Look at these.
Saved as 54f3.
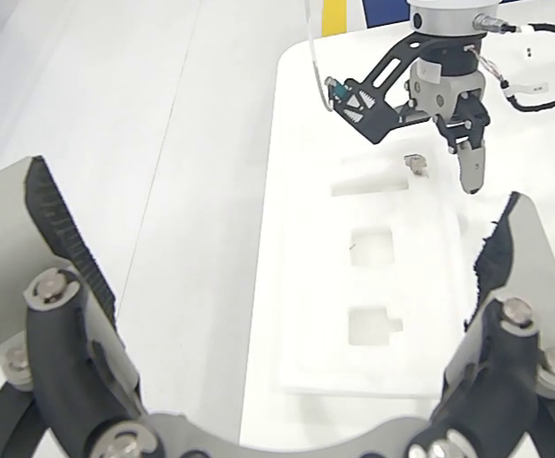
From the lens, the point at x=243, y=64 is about 65.6 inches away.
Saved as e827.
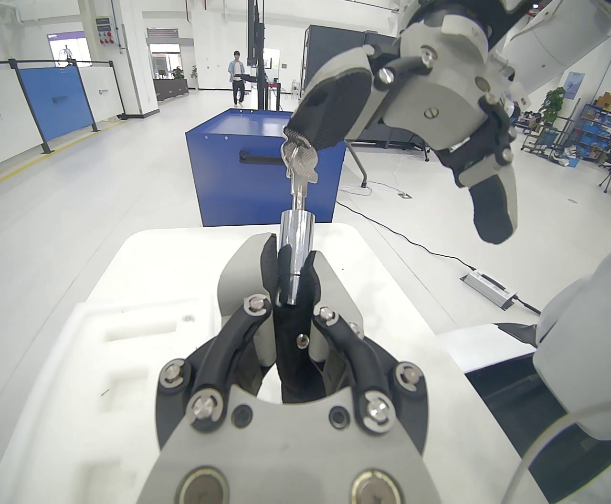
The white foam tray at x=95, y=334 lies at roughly 12.2 inches from the camera.
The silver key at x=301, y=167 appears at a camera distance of 5.2 inches.
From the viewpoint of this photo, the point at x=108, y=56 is 165.7 inches away.
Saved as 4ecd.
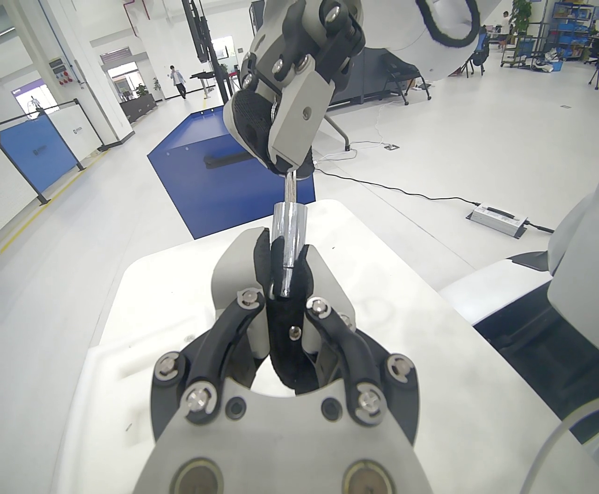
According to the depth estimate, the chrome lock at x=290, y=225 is 4.8 inches from the camera.
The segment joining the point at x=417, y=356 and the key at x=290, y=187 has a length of 11.8 inches.
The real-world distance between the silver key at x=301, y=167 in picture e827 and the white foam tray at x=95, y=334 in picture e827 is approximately 14.6 inches.
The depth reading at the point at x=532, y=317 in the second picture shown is 48.5 inches.
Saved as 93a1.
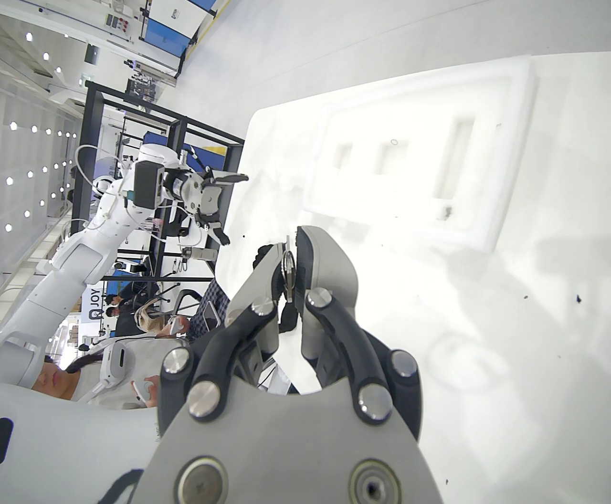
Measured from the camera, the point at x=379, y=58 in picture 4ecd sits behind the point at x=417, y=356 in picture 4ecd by 132.3 inches.
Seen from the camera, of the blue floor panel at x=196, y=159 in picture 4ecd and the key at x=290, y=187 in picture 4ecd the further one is the blue floor panel.
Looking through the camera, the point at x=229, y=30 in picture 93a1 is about 111.7 inches away.
